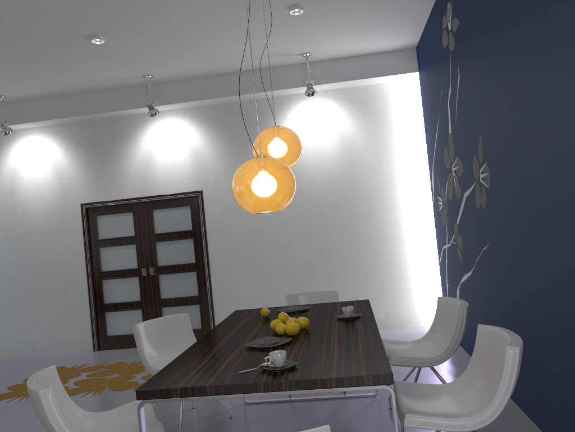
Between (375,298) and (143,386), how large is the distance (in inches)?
182

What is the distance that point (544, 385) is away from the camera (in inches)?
119

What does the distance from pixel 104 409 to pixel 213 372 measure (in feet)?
8.48

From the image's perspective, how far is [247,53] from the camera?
580 cm

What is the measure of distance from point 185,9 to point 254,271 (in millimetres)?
3420

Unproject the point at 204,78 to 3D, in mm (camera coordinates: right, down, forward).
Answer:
(-1086, -1788, 6487)

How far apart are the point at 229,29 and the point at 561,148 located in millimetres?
3612

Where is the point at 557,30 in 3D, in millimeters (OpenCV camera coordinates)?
(1289, -887, 2380)

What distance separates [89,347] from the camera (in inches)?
273

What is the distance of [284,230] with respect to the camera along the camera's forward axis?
262 inches

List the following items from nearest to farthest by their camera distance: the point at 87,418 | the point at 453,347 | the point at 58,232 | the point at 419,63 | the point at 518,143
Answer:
the point at 87,418 → the point at 518,143 → the point at 453,347 → the point at 419,63 → the point at 58,232

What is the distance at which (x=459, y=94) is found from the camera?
4.33 metres

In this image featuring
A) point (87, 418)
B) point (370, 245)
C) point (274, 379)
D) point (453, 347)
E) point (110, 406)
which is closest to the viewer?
point (274, 379)

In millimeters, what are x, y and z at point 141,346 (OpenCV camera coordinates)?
(-1121, 1001, 3817)

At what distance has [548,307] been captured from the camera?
111 inches

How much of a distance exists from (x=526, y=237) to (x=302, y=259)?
149 inches

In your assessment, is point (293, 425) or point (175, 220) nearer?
point (293, 425)

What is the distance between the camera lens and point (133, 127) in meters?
6.90

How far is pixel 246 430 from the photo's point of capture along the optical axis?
11.9 feet

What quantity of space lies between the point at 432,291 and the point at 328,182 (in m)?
1.93

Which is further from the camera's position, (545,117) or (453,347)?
(453,347)

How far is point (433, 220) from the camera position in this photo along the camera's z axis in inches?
253

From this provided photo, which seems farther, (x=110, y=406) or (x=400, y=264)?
(x=400, y=264)
